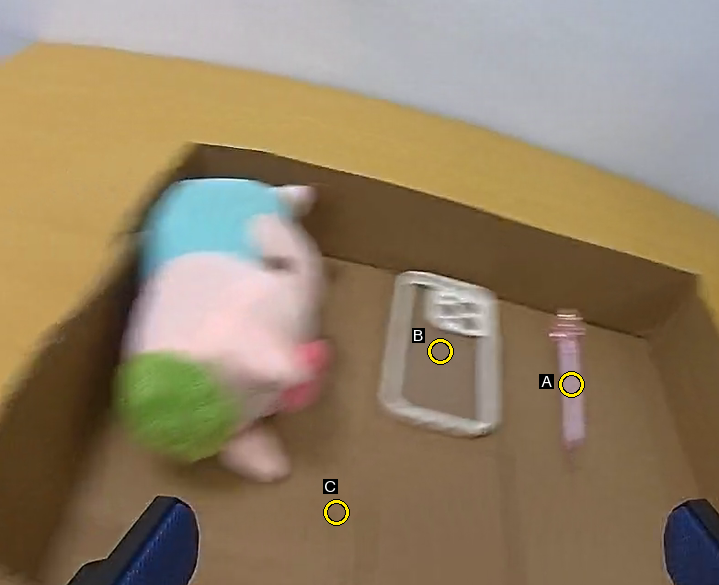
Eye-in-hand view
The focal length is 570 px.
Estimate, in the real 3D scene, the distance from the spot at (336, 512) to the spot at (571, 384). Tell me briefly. approx 0.213 m
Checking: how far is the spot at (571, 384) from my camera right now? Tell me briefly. Roughly 0.402 m from the viewpoint.
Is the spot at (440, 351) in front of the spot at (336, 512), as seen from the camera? no
